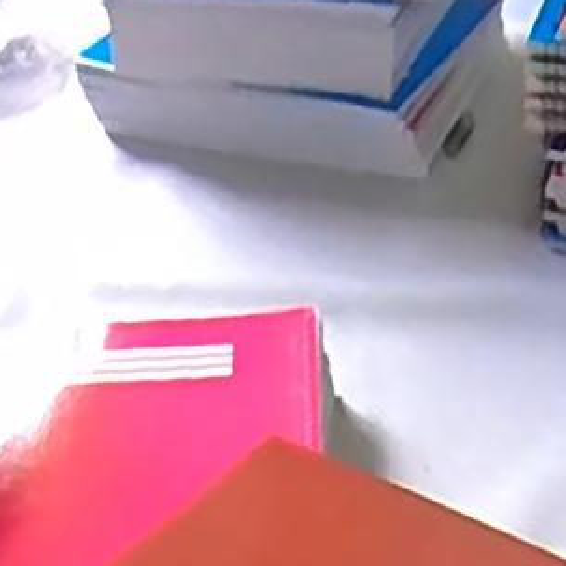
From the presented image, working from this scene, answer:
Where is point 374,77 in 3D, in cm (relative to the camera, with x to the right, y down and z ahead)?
(5.7, -12.8, 79.3)

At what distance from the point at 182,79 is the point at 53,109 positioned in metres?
0.146

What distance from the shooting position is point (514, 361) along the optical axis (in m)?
0.663

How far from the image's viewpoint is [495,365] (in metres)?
0.660

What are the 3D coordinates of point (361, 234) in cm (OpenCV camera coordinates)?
(5.0, -3.0, 78.6)

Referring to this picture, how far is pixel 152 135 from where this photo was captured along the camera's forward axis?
88.7 centimetres

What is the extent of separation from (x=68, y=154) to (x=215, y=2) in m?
0.154

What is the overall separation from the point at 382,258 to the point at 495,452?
19.2 cm

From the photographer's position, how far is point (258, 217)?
2.657ft

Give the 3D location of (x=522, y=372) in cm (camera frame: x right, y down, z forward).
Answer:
(12.8, 4.8, 65.3)

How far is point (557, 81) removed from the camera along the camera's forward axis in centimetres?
71.1

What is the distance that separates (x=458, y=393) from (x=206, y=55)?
31.7 centimetres

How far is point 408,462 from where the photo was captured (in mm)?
600

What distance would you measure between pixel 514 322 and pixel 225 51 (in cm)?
27.7

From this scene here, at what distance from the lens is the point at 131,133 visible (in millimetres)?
891

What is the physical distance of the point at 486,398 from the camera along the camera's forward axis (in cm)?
63.7

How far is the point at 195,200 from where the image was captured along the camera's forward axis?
83.0 centimetres

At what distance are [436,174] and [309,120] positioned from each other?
0.093 m
